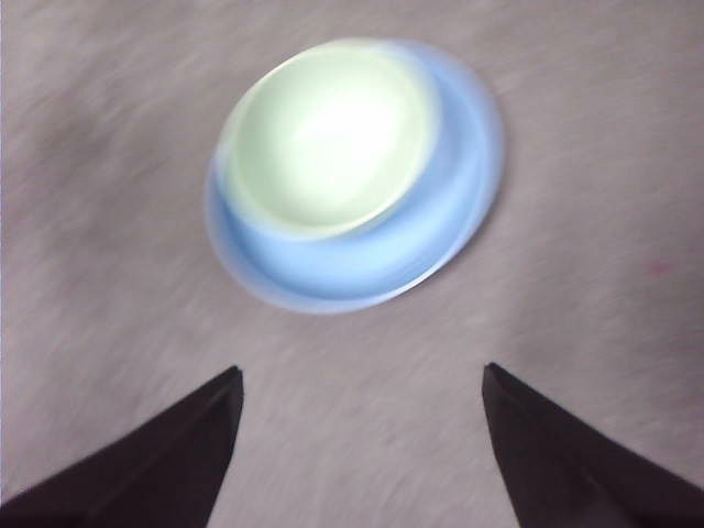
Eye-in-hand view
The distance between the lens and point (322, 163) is 15 inches.
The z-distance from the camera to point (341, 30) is 17 inches.
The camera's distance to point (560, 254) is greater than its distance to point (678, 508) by 10 inches.
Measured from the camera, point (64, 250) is 16 inches away.
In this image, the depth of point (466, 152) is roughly 14 inches.
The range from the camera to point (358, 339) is 13 inches.
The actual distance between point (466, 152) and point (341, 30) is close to 7 inches.
